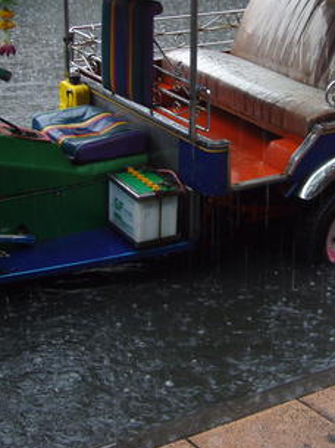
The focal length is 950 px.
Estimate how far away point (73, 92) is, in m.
6.363
